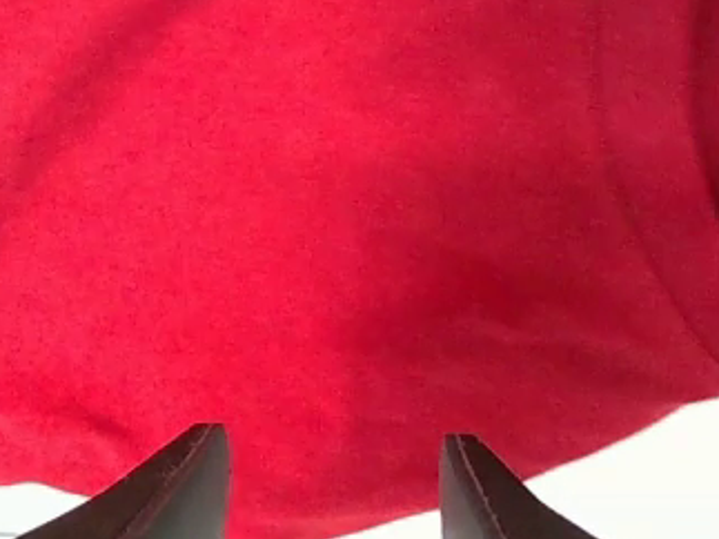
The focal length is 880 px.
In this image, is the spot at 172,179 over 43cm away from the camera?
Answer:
No
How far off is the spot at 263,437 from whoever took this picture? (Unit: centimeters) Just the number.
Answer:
23.3
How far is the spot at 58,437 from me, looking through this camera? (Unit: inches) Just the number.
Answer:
9.6
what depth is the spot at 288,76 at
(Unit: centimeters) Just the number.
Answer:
19.4
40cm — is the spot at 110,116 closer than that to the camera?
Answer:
Yes
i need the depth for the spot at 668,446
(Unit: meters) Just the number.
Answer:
0.227
